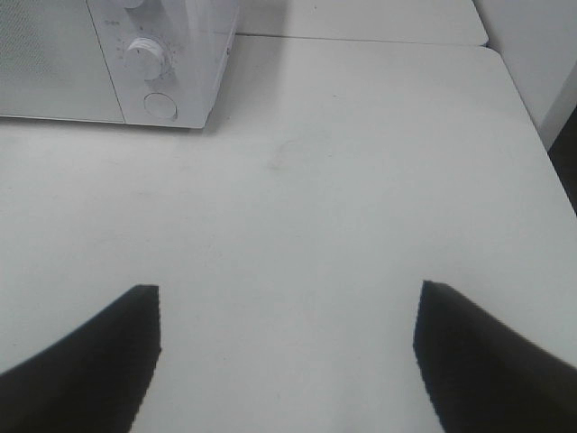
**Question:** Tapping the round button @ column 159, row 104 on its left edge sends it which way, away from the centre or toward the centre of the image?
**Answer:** toward the centre

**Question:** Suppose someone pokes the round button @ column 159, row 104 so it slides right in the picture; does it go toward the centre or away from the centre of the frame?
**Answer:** toward the centre

